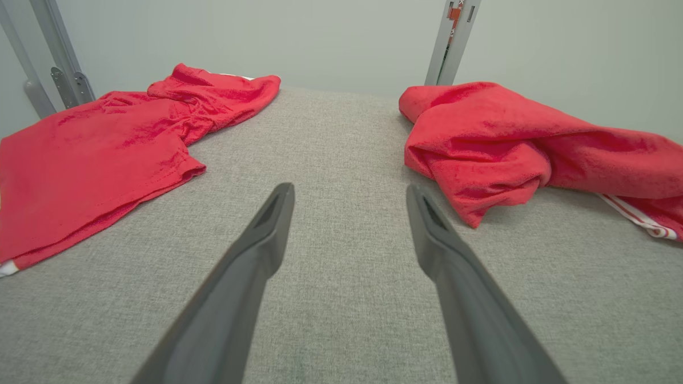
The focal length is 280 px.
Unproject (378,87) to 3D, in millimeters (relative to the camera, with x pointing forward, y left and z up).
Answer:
(749, -104, 288)

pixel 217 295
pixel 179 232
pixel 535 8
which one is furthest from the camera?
pixel 535 8

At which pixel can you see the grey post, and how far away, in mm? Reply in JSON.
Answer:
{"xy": [455, 48], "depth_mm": 682}

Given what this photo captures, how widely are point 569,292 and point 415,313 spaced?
12.0 cm

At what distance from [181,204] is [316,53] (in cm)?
60.4

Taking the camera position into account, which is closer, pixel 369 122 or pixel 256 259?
pixel 256 259

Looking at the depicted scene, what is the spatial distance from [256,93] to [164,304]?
29.8cm

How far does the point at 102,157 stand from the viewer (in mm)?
258

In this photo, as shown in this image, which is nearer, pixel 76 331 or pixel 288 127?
pixel 76 331

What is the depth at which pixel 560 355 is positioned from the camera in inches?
6.87

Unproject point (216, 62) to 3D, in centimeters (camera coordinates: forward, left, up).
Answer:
(72.3, 33.4, 34.9)

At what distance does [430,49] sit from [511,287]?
0.657m

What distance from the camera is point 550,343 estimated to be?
0.178m

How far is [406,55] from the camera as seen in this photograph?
2.286 feet

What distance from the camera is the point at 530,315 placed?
0.619ft

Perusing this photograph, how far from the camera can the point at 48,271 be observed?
0.178m

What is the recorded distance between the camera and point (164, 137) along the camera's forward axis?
27.4 centimetres

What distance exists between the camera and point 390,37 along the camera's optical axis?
67.2 centimetres
